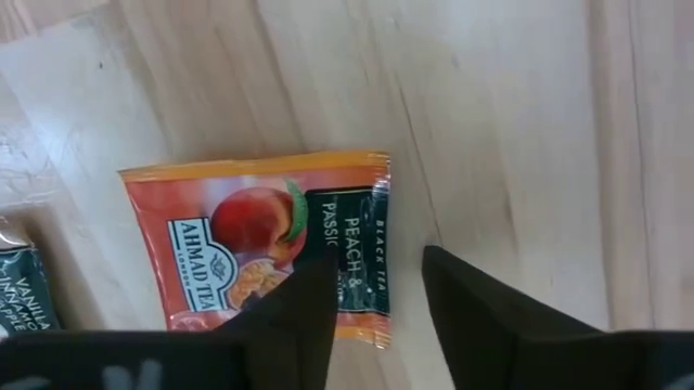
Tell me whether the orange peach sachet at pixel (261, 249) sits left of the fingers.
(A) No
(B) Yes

(B)

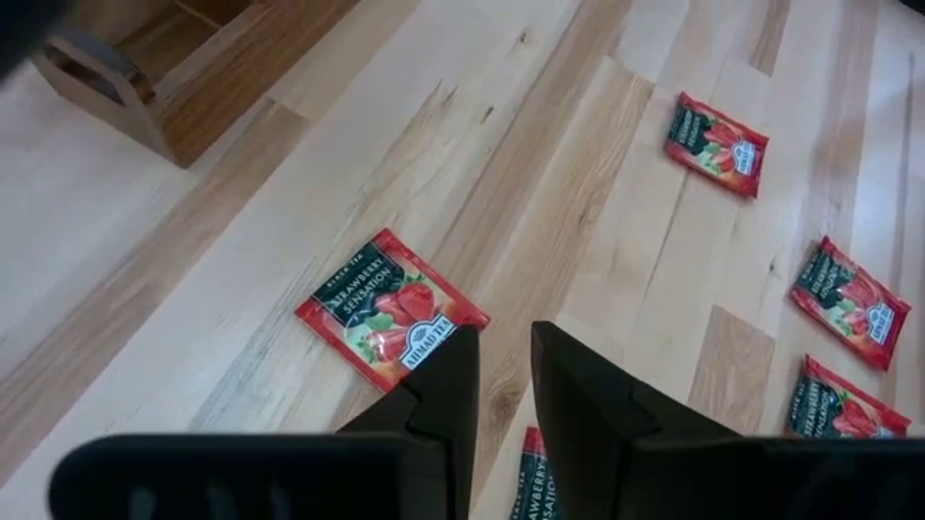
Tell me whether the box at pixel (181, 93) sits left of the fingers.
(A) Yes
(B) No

(A)

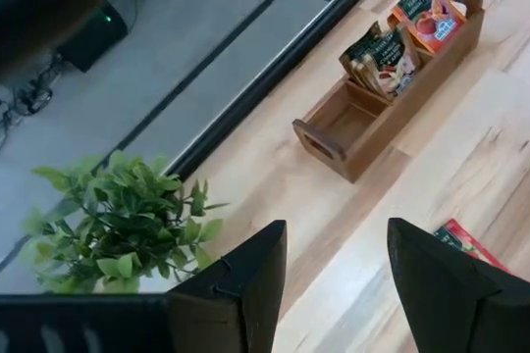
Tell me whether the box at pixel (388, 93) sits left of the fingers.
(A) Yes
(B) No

(B)

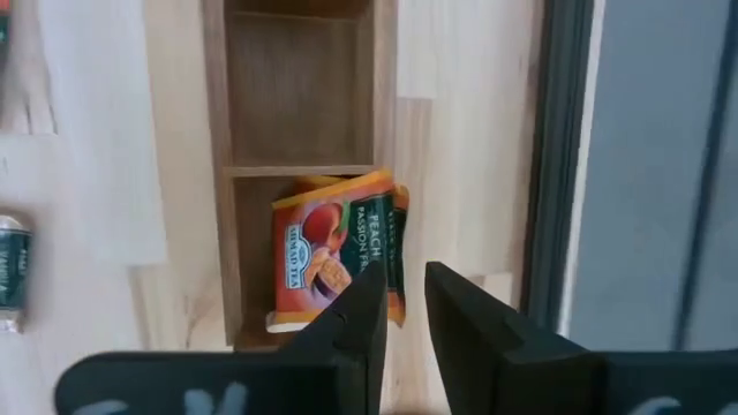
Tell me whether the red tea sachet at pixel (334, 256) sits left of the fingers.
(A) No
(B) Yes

(B)

